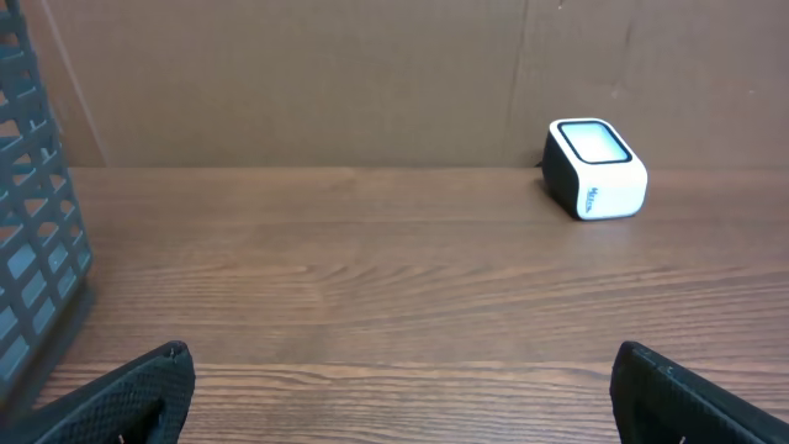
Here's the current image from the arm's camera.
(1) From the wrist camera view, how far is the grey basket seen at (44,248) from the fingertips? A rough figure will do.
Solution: Around 313 mm
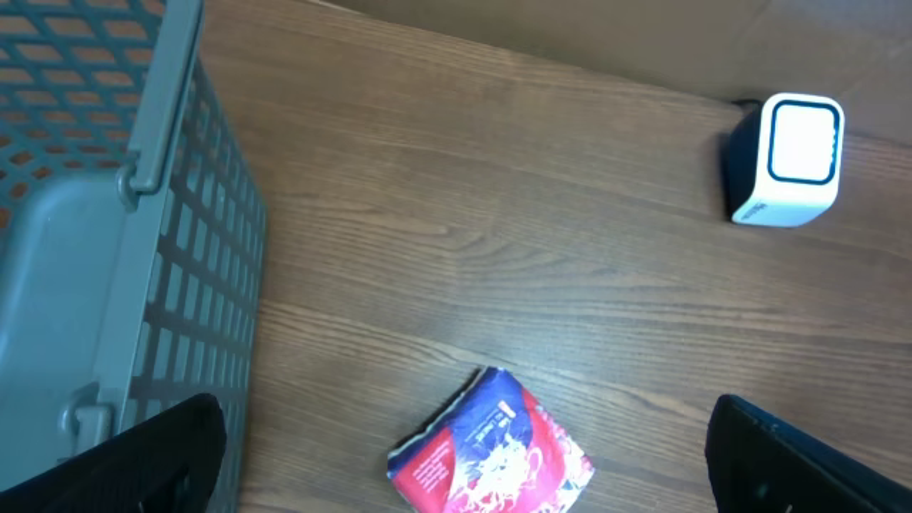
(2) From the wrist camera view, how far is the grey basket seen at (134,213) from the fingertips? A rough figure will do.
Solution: Around 193 mm
